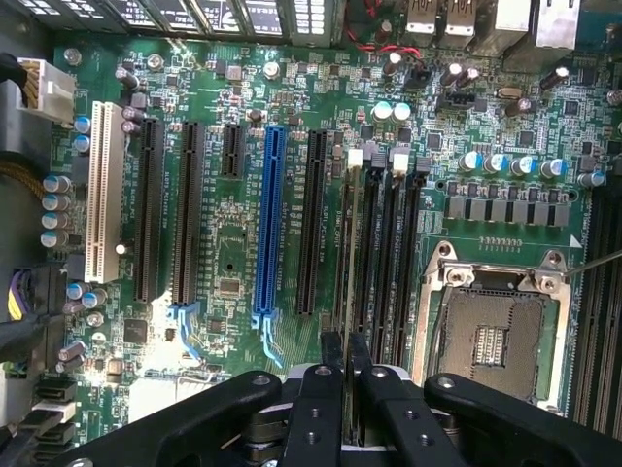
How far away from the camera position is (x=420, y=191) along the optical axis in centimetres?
18.2

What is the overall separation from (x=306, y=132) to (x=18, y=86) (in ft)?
0.400

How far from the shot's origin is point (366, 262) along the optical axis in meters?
0.189

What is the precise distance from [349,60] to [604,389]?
211mm

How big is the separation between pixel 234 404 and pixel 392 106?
153 millimetres

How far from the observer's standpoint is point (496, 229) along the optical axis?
0.626ft

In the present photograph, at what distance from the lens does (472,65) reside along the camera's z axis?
0.186m

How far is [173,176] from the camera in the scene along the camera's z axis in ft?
0.627

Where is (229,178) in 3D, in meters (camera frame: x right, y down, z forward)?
(-0.040, -0.030, 0.191)

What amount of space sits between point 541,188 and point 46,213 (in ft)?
0.823

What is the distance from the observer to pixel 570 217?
0.623 feet

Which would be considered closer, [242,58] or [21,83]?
[21,83]

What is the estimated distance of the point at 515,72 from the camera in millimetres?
186

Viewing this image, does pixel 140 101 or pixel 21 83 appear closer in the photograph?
pixel 21 83

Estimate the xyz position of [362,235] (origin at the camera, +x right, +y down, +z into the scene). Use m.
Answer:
(0.026, -0.001, 0.190)

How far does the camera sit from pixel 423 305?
0.192 meters

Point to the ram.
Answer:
(347, 384)
